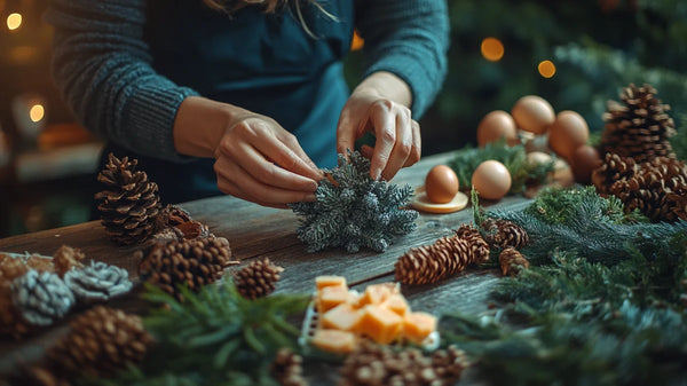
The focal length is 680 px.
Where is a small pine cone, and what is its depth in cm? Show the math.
Position in the image: (101, 343)
Edge pixels: (48, 359), (147, 331)
Apparent size = sqrt((147 - 48)**2 + (359 - 331)**2) = 103 px
Real size ~ 8.2 cm
Distance = focal length * real size / apparent size = 680 * 8.2 / 103 = 54.1 cm
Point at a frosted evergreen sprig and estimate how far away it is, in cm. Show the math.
Position in the image: (355, 210)
Edge pixels: (295, 213), (409, 202)
Apparent size = sqrt((409 - 295)**2 + (213 - 202)**2) = 115 px
Real size ~ 12.6 cm
Distance = focal length * real size / apparent size = 680 * 12.6 / 115 = 74.5 cm
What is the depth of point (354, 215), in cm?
75.3
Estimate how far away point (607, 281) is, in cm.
63.0
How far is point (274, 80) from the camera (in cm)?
96.4
